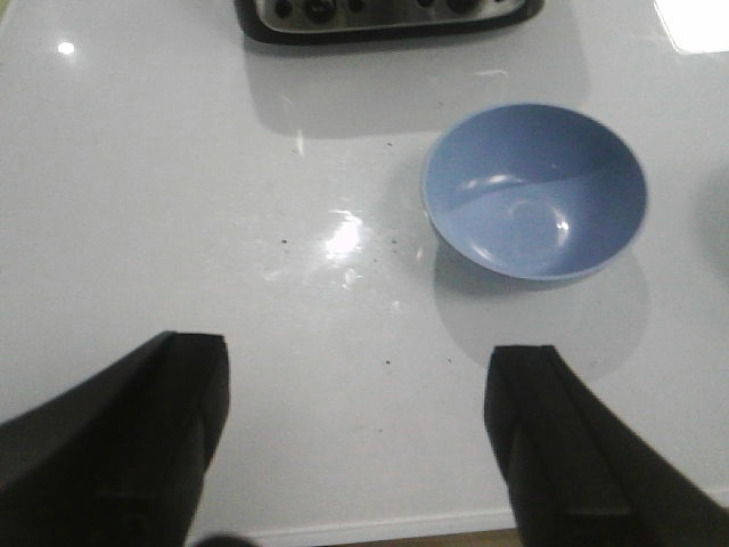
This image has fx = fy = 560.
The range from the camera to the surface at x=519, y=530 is 4 in.
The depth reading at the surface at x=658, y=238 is 15 in.
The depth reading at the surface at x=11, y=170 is 18 in.
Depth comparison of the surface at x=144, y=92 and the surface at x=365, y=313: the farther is the surface at x=144, y=92.
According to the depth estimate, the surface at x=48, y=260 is 16 in from the camera.
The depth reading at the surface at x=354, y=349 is 14 in.
